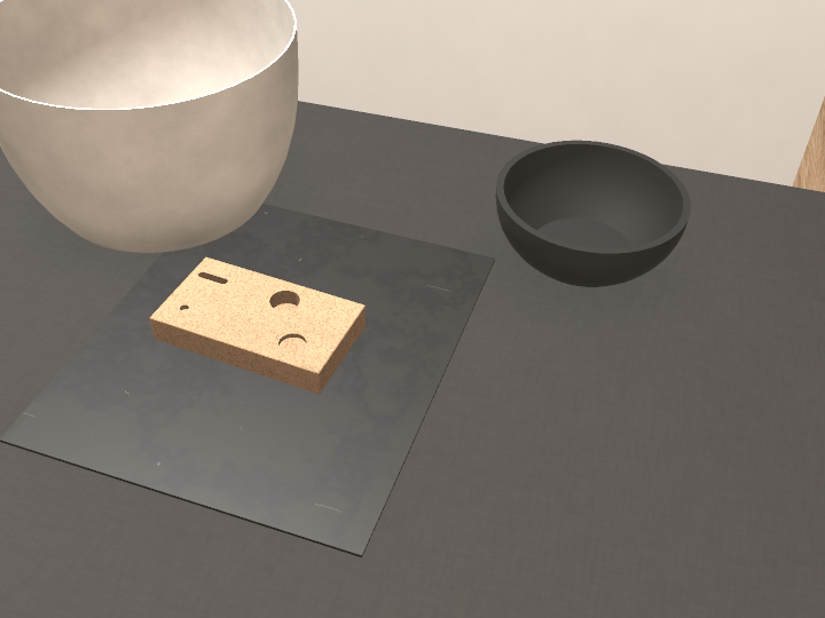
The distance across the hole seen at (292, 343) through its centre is 0.7 inches.
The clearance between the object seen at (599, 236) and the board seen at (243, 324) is 4.1 inches.
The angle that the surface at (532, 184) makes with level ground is 66°.
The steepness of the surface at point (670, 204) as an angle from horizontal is 78°.
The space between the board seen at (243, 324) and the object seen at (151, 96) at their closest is 0.9 inches.
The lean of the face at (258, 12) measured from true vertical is 2°.
